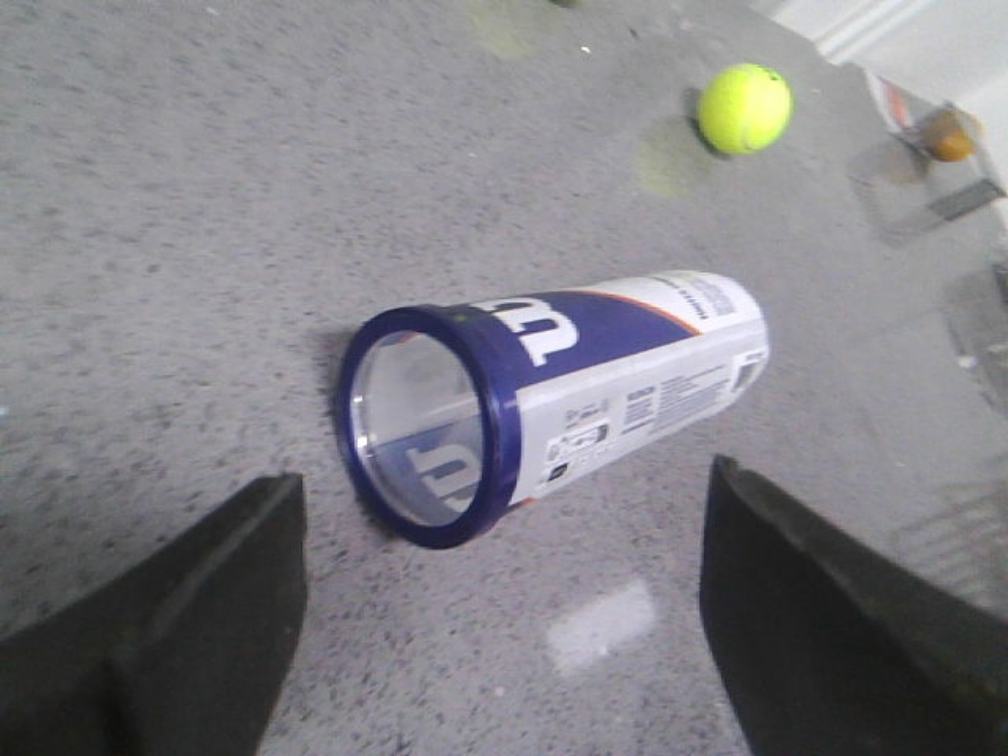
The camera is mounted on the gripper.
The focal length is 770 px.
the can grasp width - 7 cm
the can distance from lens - 30 cm
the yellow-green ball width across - 7 cm
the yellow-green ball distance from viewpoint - 57 cm
